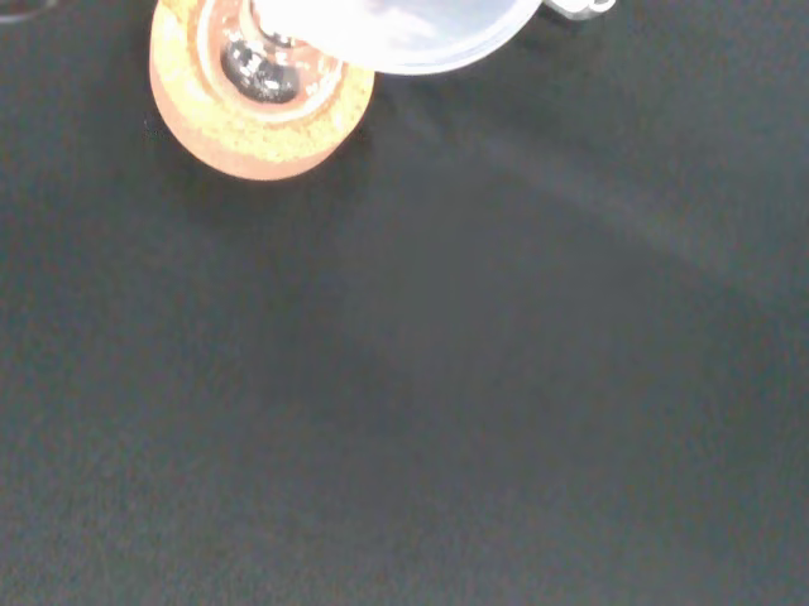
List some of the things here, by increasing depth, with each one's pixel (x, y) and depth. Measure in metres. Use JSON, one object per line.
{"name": "round wooden object", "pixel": [230, 139], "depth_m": 0.274}
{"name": "clear glass object", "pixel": [272, 76], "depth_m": 0.278}

